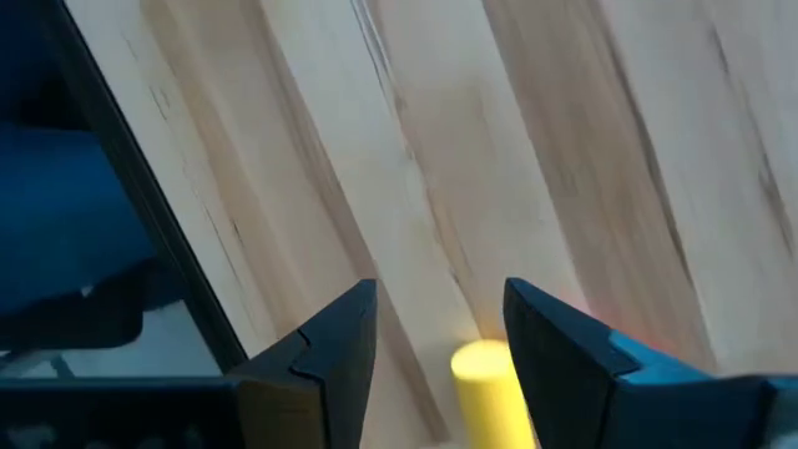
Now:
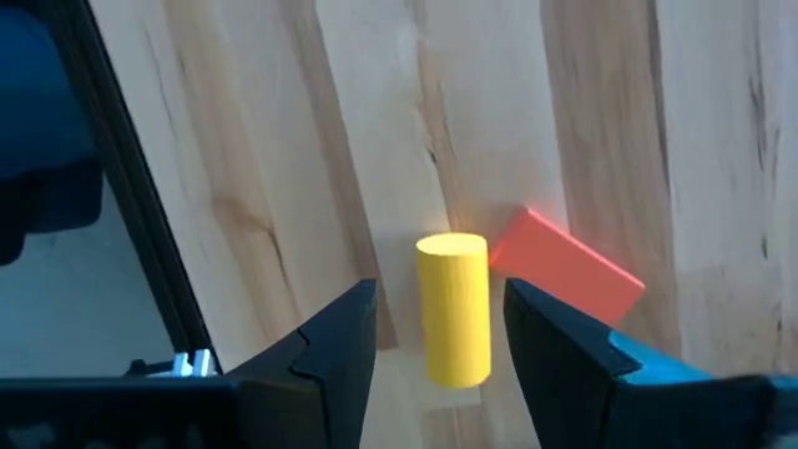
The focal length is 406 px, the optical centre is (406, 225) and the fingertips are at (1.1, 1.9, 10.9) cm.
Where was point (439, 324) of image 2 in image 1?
[480, 433]
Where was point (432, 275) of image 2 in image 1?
[465, 391]
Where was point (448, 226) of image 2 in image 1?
[478, 333]
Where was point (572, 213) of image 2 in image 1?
[595, 311]
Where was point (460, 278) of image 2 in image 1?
[496, 397]
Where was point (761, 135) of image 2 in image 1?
[783, 223]
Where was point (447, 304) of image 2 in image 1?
[483, 417]
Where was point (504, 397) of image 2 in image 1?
out of view
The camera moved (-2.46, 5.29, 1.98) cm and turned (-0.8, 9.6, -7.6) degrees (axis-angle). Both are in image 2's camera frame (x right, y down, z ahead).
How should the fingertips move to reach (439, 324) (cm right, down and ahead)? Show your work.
Match in image 1: (480, 433)
Lens distortion: small
Without the rotation = (480, 433) rotated by (0.8, -9.6, 7.6) degrees = (384, 427)
Disparity in y = 427 - 324 = 103 px
Pixels from centre = 427 - 225 = 202 px
Depth = (focal length × move down - pixels from centre × move ahead) / disparity = (406 × 5.29 - 202 × 1.98) / 103 = (2147.74 - 399.96) / 103 = 1747.78 / 103 = 17.0 cm
Right of the camera = (x - centre x) × depth / focal length = (439 - 406) × 17.0 / 406 = 1.4 cm
Down from the camera = (y - centre y) × depth / focal length = (324 - 225) × 17.0 / 406 = 4.1 cm
From the fingertips = (right, down, depth) - fingertips = (1.4, 4.1, 17.0) - (1.1, 1.9, 10.9) = (0.3, 2.2, 6.1) cm
If I closed now, would that point be between the fingertips? no
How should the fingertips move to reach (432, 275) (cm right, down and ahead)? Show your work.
Match in image 1: (465, 391)
Lens distortion: small
Without the rotation = (465, 391) rotated by (0.8, -9.6, 7.6) degrees = (375, 385)
Disparity in y = 385 - 275 = 110 px
Pixels from centre = 385 - 225 = 160 px
Depth = (focal length × move down - pixels from centre × move ahead) / disparity = (406 × 5.29 - 160 × 1.98) / 110 = (2147.74 - 316.8) / 110 = 1830.94 / 110 = 16.6 cm
Right of the camera = (x - centre x) × depth / focal length = (432 - 406) × 16.6 / 406 = 1.1 cm
Down from the camera = (y - centre y) × depth / focal length = (275 - 225) × 16.6 / 406 = 2.0 cm
From the fingertips = (right, down, depth) - fingertips = (1.1, 2.0, 16.6) - (1.1, 1.9, 10.9) = (0.0, 0.1, 5.7) cm
If I closed now, would that point be between the fingertips? no
